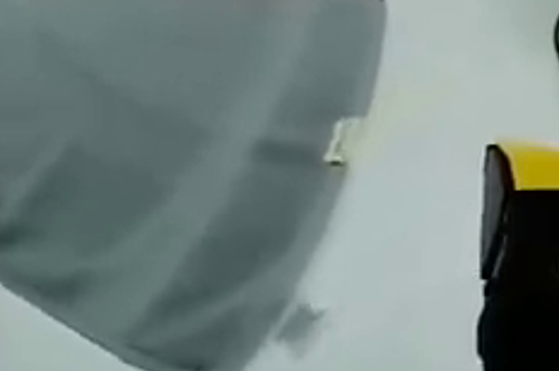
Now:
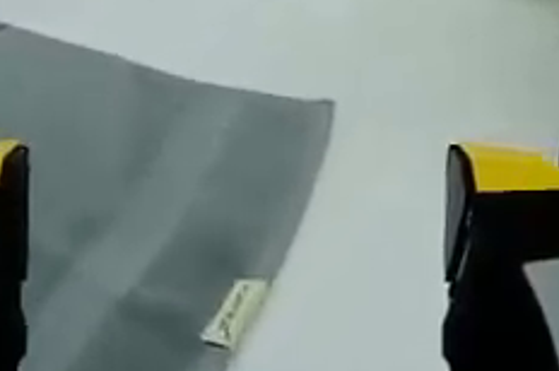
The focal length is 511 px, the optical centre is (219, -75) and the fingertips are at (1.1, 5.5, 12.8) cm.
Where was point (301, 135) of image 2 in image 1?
[364, 20]
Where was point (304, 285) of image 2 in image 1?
[389, 119]
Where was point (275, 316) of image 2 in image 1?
[374, 142]
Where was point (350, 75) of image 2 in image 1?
out of view
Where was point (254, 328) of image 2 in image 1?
[359, 149]
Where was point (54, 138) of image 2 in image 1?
[159, 40]
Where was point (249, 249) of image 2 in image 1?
[344, 97]
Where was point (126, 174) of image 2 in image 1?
[234, 56]
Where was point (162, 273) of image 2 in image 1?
[280, 122]
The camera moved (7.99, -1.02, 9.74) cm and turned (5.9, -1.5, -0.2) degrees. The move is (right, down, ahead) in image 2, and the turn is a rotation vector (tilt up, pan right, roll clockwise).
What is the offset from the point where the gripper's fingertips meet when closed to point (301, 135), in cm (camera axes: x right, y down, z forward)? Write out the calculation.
Match in image 1: (364, 20)
Lens distortion: large, but it has little effect on this depth
Corrected for the turn = (364, 20) rotated by (-5.9, 1.5, 0.2) degrees = (382, 77)
Disparity in x = 382 - 301 = 81 px
Pixels from centre = 382 - 219 = 163 px
Depth = (focal length · move right - pixels from centre · move ahead) / disparity = (511 · 7.99 - 163 · 9.74) / 81 = (4082.89 - 1587.62) / 81 = 2495.27 / 81 = 30.8 cm
Right of the camera ≈ 5.3 cm
Down from the camera ≈ 13.6 cm
From the fingertips = (right, down, depth) - fingertips = (5.3, 13.6, 30.8) - (1.1, 5.5, 12.8) = (4.2, 8.1, 18.0) cm
Would closing now pinch that exact spot? no
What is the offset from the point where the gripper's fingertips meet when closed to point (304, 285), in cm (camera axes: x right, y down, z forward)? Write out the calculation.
Match in image 1: (389, 119)
Lens distortion: too large to triangulate
Estimated depth ≈ 19.9 cm
Right of the camera ≈ 4.1 cm
Down from the camera ≈ 17.5 cm
From the fingertips = (right, down, depth) - fingertips = (4.1, 17.5, 19.9) - (1.1, 5.5, 12.8) = (3.0, 12.0, 7.1) cm
Would closing now pinch that exact spot? no
